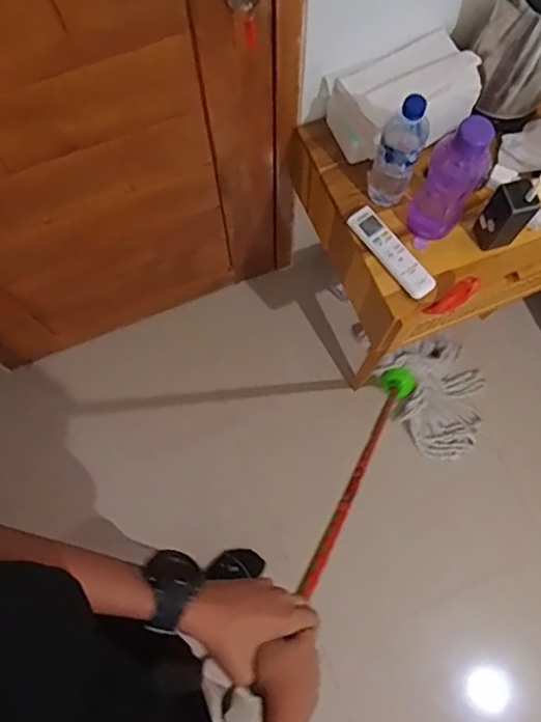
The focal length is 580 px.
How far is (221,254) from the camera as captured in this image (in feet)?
4.722

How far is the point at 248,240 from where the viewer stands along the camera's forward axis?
141.7cm

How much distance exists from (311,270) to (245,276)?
18.2cm

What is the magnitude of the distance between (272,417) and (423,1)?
0.992m

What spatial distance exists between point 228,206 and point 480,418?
848 mm

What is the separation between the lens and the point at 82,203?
3.390ft

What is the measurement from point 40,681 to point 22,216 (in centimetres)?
83.0

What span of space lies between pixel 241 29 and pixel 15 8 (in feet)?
0.978

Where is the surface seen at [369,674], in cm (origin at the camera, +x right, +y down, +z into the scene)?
(38.3, 121.4, 223.9)

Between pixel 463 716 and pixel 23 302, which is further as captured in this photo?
pixel 463 716

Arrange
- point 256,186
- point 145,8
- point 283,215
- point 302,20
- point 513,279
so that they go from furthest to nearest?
1. point 283,215
2. point 256,186
3. point 513,279
4. point 302,20
5. point 145,8

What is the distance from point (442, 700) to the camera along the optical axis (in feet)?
7.186

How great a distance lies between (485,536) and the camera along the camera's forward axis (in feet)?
5.442

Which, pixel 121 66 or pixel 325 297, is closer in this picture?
pixel 121 66

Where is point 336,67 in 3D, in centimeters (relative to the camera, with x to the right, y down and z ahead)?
(10.9, -48.4, 95.6)

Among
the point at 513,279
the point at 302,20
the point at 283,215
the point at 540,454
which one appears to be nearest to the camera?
the point at 302,20

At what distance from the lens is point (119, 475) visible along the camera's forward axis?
1.535 metres

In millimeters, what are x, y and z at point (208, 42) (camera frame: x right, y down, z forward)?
(-88, -457, 828)

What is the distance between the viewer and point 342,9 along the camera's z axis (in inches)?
33.41

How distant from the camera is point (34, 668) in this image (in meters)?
0.352

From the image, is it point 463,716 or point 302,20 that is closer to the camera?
point 302,20

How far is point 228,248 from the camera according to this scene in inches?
56.18

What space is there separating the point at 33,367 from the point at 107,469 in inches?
12.75
